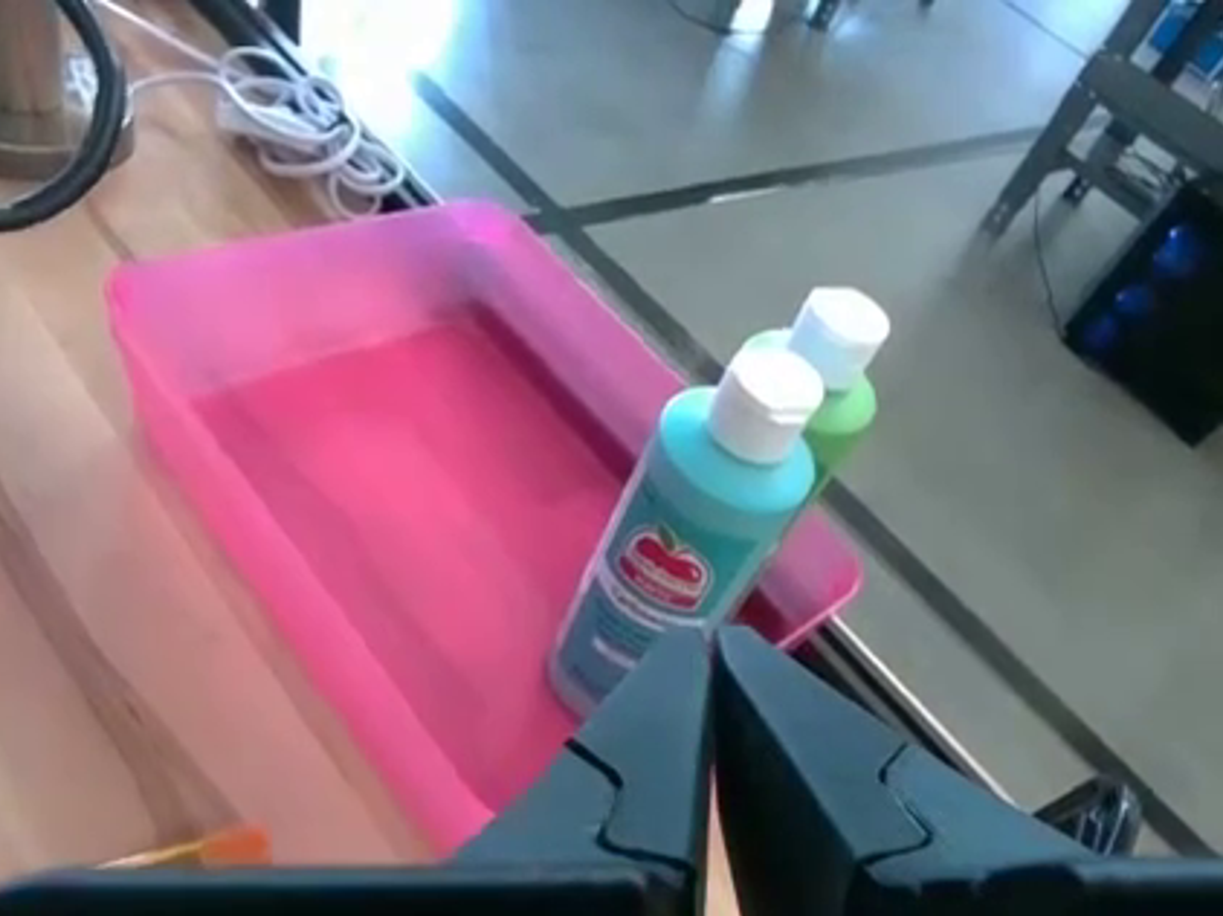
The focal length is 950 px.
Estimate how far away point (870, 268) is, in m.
2.470
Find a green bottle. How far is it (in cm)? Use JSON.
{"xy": [833, 337], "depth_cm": 28.8}
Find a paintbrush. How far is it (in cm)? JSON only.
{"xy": [241, 844], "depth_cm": 29.0}
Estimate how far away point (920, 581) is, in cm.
177.2
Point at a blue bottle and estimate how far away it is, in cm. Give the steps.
Pixel: (717, 491)
Opposite edges: (620, 500), (757, 568)
Span in pixels = √((757 - 620)² + (568 - 500)²) = 153 px
True span ≈ 4.7 cm
Depth = focal length · true span / span in pixels = 950 · 4.7 / 153 = 29.2 cm
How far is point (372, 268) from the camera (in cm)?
42.2
